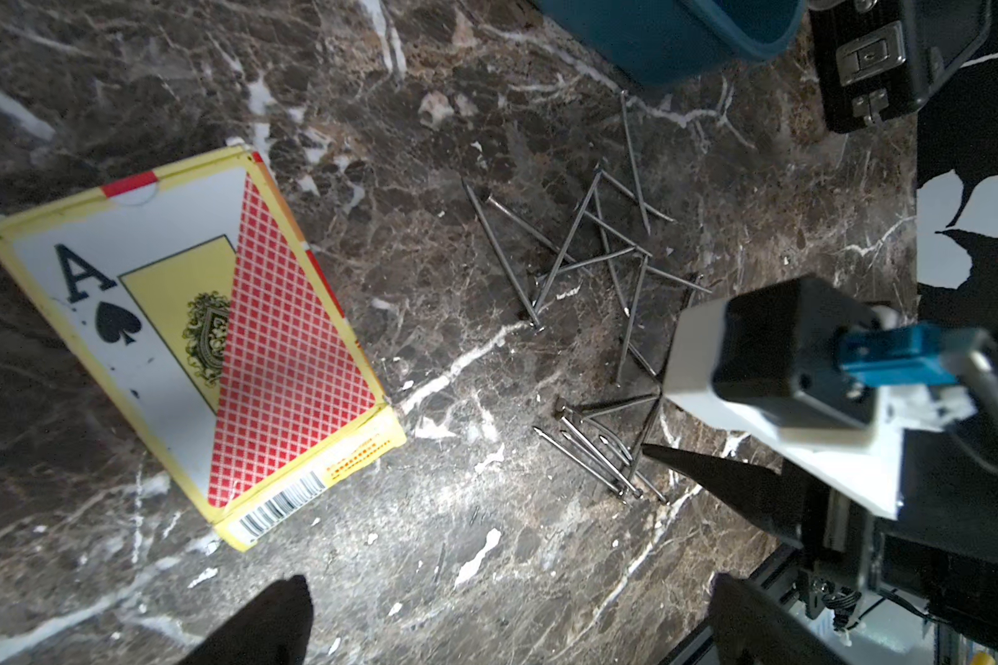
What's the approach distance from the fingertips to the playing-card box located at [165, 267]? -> about 5.7 cm
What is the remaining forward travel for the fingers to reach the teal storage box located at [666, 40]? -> about 17.7 cm
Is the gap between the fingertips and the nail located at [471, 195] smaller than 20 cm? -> yep
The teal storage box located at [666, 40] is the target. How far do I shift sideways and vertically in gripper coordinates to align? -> right: 7.2 cm / up: 12.6 cm
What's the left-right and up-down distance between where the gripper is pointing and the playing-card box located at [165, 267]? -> left: 10.0 cm / up: 5.6 cm
